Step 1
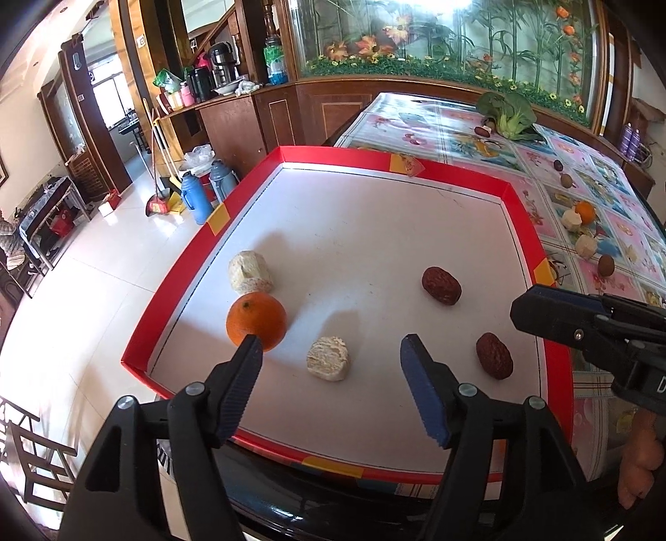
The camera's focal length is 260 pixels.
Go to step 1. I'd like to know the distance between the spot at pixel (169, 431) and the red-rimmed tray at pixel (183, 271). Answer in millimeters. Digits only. 132
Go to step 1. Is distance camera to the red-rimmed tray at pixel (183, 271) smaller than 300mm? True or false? true
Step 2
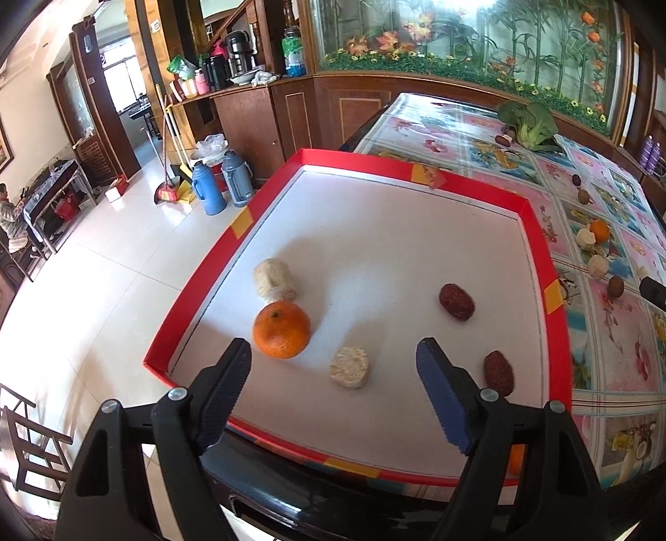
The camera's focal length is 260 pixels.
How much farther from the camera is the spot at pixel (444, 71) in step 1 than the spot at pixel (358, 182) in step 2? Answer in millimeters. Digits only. 614
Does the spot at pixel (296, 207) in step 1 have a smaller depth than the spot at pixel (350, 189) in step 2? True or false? true
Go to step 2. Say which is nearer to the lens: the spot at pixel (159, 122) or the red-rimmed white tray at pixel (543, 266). red-rimmed white tray at pixel (543, 266)
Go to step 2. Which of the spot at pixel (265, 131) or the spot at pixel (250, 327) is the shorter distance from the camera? spot at pixel (250, 327)
